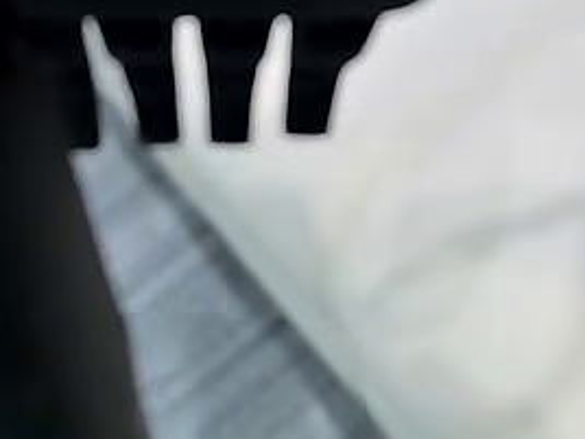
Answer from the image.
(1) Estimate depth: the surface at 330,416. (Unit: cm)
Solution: It's about 66.7 centimeters away.
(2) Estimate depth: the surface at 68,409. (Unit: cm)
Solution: It's about 7.8 centimeters away.
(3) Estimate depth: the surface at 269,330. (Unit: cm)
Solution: It's about 72.0 centimeters away.
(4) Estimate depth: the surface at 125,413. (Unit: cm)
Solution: It's about 9.0 centimeters away.
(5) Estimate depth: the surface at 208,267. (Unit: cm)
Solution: It's about 77.0 centimeters away.
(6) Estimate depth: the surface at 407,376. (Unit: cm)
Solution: It's about 21.8 centimeters away.
